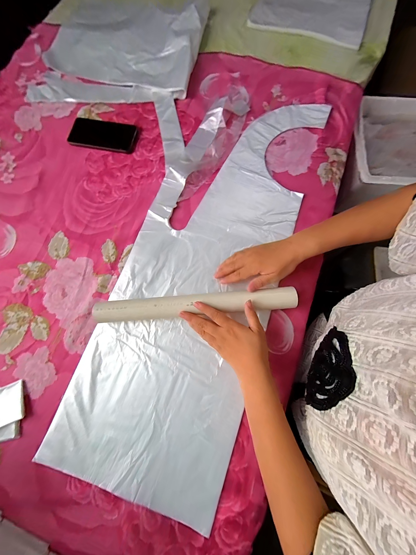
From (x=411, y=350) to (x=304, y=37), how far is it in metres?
0.76

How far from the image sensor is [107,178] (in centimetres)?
46.0

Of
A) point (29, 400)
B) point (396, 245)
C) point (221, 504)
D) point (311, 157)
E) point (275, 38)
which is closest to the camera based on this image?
point (396, 245)

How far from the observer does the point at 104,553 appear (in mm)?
291

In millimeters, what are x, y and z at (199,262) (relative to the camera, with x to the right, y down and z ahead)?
(-17, -31, 405)

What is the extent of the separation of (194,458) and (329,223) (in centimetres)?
43.8

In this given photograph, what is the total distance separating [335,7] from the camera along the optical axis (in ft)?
1.70

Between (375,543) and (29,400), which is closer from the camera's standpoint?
(375,543)

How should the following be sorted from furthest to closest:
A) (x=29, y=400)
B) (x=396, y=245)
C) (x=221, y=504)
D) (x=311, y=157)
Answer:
(x=311, y=157)
(x=29, y=400)
(x=221, y=504)
(x=396, y=245)

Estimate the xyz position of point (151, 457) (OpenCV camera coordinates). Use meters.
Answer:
(-0.093, 0.294, 0.325)

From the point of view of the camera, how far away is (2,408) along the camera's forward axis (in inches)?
13.51

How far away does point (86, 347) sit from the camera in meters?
0.37

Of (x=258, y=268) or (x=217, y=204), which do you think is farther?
(x=217, y=204)

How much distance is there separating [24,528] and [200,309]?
420 millimetres

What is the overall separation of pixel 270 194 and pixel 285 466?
1.468 feet

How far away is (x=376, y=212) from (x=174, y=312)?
1.175 feet

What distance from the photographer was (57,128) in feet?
1.61

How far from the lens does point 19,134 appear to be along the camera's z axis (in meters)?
0.49

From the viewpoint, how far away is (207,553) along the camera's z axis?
0.29m

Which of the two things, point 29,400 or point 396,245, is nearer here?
point 396,245

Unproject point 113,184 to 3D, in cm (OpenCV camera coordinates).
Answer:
(-21.6, -21.4, 45.6)

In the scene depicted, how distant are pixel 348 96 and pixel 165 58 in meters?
0.46

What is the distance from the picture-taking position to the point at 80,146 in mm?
475
